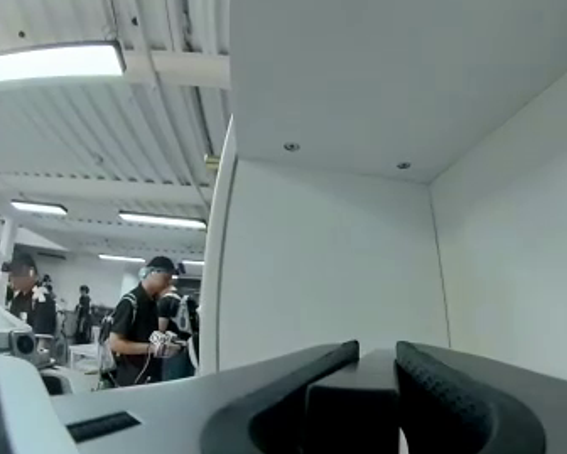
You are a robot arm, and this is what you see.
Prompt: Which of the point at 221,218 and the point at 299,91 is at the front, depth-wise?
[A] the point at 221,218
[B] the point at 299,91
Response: [B]

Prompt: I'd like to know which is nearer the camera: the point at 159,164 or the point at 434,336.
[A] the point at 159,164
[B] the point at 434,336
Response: [B]

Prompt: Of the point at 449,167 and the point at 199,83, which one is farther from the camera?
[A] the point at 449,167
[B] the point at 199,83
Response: [B]

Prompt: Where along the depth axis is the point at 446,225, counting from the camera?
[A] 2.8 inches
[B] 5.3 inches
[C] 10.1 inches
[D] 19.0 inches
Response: [C]

